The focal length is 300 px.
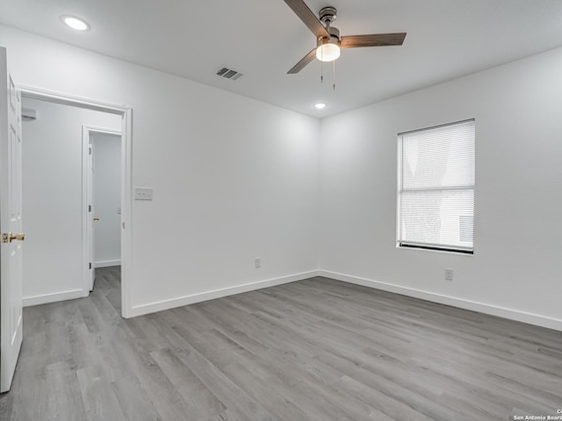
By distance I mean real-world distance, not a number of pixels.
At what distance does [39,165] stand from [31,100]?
0.77 metres

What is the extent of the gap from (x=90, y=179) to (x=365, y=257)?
153 inches

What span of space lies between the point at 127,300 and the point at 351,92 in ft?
11.7

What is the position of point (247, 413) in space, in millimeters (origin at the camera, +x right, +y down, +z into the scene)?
(-184, 1122, 1654)

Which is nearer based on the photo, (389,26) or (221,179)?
(389,26)

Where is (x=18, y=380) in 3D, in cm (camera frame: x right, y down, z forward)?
(-170, 110, 195)

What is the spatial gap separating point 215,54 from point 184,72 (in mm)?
590

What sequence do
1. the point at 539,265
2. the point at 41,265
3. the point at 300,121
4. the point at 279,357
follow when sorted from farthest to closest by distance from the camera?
the point at 300,121 → the point at 41,265 → the point at 539,265 → the point at 279,357

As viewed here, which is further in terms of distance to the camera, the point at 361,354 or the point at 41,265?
the point at 41,265

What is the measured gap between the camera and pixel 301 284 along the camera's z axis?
448cm

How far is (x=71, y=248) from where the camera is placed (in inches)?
146

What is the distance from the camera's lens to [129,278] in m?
3.09

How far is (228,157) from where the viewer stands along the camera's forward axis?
12.8 feet

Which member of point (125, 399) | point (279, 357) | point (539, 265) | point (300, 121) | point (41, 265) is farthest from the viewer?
point (300, 121)

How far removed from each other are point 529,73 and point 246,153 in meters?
3.19

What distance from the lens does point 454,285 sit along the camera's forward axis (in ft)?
11.3

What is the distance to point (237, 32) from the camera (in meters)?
2.57

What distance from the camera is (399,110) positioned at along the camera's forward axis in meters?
3.97

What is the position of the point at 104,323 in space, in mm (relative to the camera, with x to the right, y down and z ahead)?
(-1712, 1100, 2916)

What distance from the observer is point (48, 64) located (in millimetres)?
2671

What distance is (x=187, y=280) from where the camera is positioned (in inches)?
138

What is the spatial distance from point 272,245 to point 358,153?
6.16 feet
